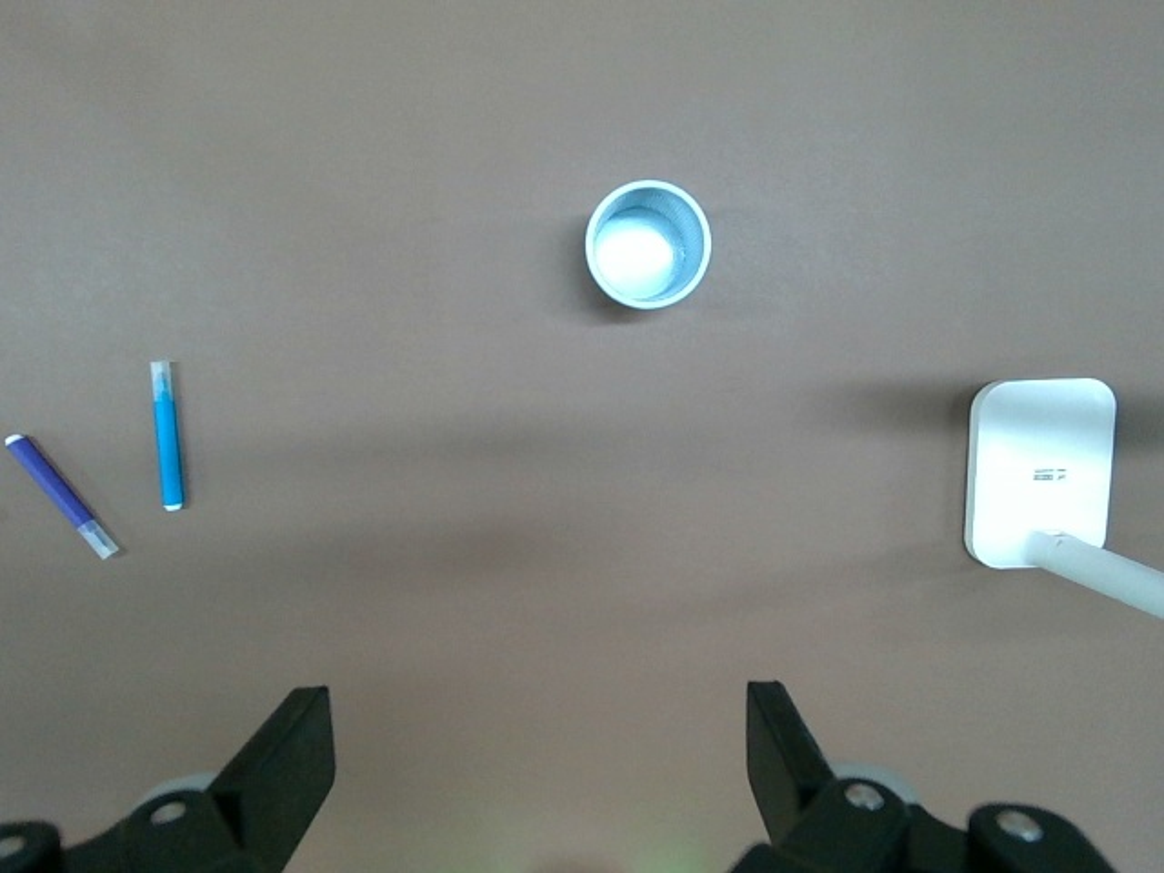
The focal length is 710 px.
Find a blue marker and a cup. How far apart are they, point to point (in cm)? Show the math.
Blue marker: at (159, 368), depth: about 60.8 cm
Cup: at (648, 235), depth: about 58.9 cm
Offset in the image plane: about 43.7 cm
Depth offset = 60.8 - 58.9 = 1.9 cm
Distance = sqrt(offset in the image plane^2 + depth offset^2) = sqrt(43.7^2 + 1.9^2) = 43.7 cm
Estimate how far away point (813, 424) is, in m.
0.620
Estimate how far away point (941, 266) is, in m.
0.598
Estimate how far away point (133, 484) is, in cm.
62.9
